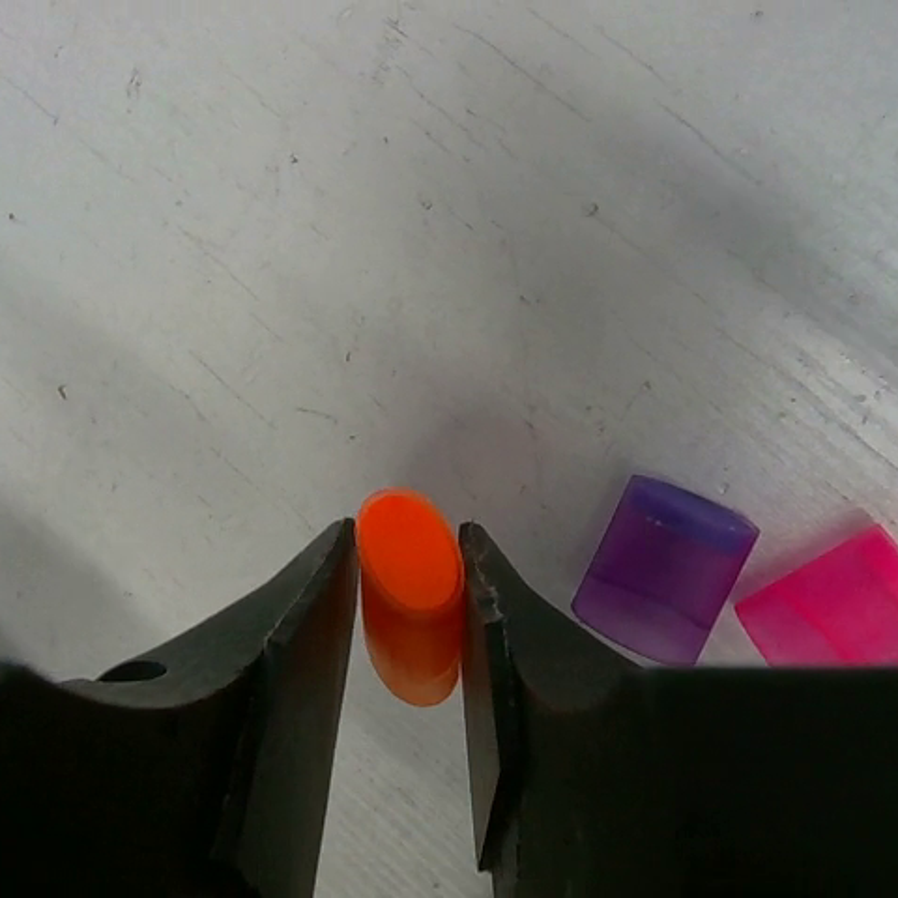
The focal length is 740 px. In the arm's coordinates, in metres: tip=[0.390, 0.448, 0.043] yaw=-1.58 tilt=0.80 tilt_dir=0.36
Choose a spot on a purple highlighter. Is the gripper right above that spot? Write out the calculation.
Purple highlighter: pixel (670, 556)
Spot straight below the gripper: (438, 520)
Offset right in the image ≈ 0.051 m
Offset up in the image ≈ -0.001 m
Image right, in the arm's axes = (cos(yaw), sin(yaw)) = (cos(-1.58), sin(-1.58)) = (-0.009, -1.000)
Image up, in the arm's axes = (-sin(yaw), cos(yaw)) = (1.000, -0.009)
Move = offset right × image right + offset up × image up = 0.051 × (-0.009, -1.000) + (-0.001) × (1.000, -0.009) = (-0.001, -0.051) m
New position = tip + move = (0.390, 0.448) + (-0.001, -0.051) = (0.389, 0.397) m
Length of the move = √((-0.001)² + (-0.051)²) = 0.051 m
Lined up (within 0.02 m)? 0.051 ≥ 0.02, so no
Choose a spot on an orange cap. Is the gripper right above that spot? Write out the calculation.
Orange cap: pixel (412, 571)
Spot straight below the gripper: (438, 520)
Offset right in the image ≈ 0.012 m, ignoring height (the point only appears left of the landing spot because of the viewpoint)
Offset up in the image ≈ 0.002 m
Image right, in the arm's axes = (cos(yaw), sin(yaw)) = (cos(-1.58), sin(-1.58)) = (-0.009, -1.000)
Image up, in the arm's axes = (-sin(yaw), cos(yaw)) = (1.000, -0.009)
Move = offset right × image right + offset up × image up = 0.012 × (-0.009, -1.000) + 0.002 × (1.000, -0.009) = (0.002, -0.012) m
New position = tip + move = (0.390, 0.448) + (0.002, -0.012) = (0.392, 0.436) m
Length of the move = √(0.002² + (-0.012)²) = 0.012 m
Lined up (within 0.02 m)? 0.012 < 0.02, so yes
